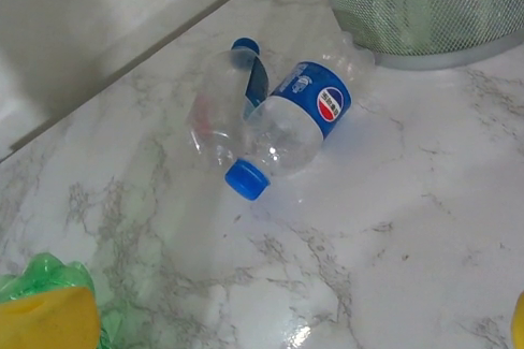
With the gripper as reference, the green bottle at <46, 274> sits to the left.
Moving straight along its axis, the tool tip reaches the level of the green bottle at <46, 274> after 15 centimeters.
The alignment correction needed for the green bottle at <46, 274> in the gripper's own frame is 17 centimeters to the left and 12 centimeters down.
